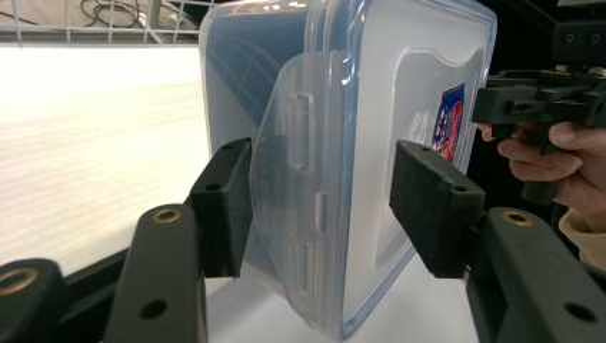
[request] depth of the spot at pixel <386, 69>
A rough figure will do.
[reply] About 13 centimetres.
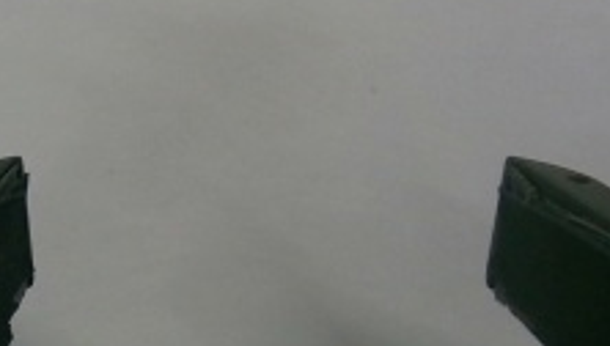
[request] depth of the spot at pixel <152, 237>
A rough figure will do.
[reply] About 14 centimetres.
